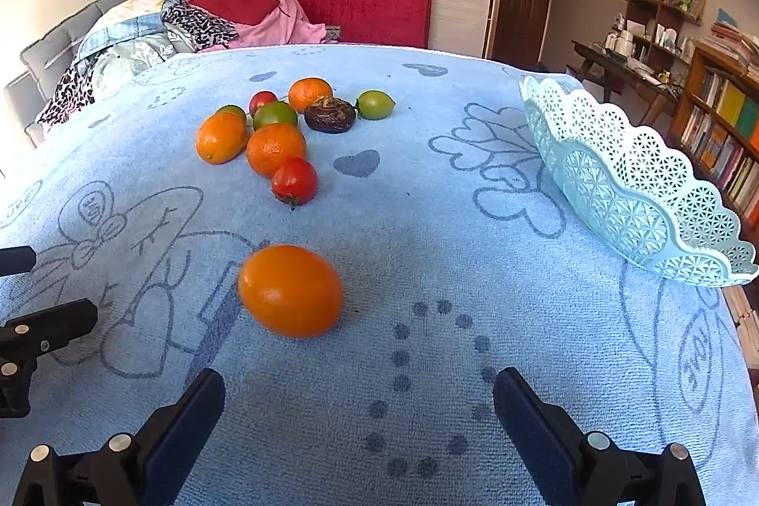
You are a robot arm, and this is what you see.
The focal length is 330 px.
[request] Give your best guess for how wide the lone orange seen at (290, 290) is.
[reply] About 4.3 centimetres.
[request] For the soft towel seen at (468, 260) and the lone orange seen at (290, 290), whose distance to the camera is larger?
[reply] The soft towel.
